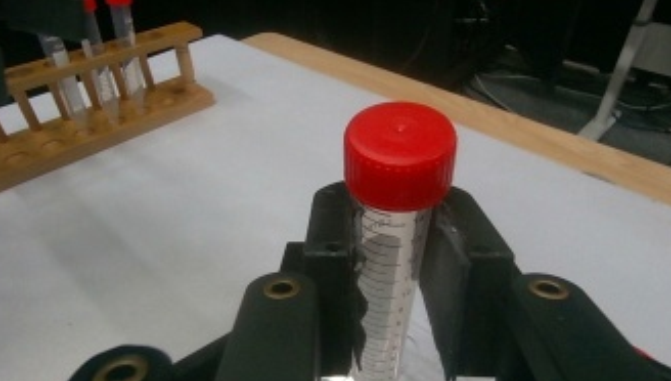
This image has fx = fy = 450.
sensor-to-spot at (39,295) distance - 29.8 cm.
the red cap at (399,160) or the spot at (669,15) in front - The red cap at (399,160).
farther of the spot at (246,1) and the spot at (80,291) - The spot at (246,1).
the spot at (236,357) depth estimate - 5.5 cm.
